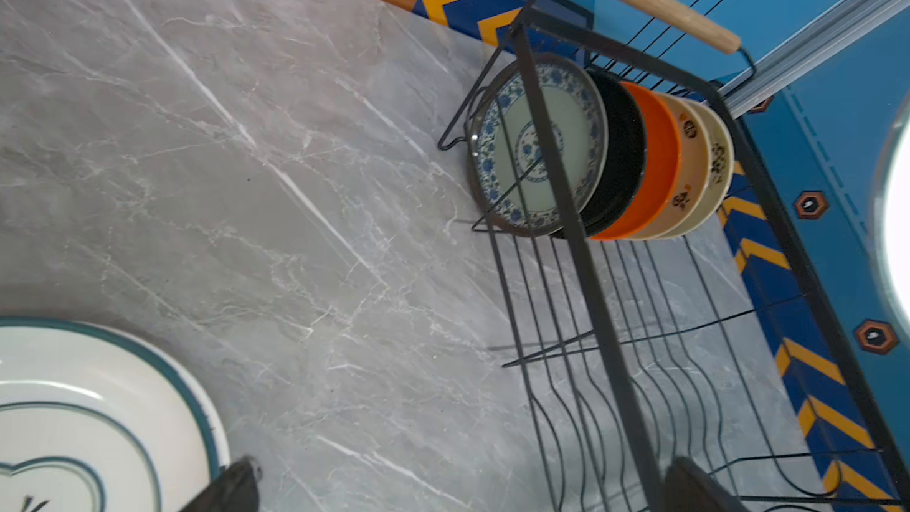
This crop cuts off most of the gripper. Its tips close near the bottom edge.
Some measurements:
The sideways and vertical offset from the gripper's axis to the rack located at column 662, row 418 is 22.1 centimetres to the right and 27.4 centimetres down.
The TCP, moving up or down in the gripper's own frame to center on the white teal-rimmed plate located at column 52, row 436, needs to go 7.5 centimetres down.
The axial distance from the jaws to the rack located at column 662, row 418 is 26.3 centimetres.
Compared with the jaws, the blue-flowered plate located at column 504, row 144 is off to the right.
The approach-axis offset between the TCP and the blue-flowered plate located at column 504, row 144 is 34.6 centimetres.
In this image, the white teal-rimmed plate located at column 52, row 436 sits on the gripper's left.
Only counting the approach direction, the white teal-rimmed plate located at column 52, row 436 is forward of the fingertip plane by 7.8 centimetres.
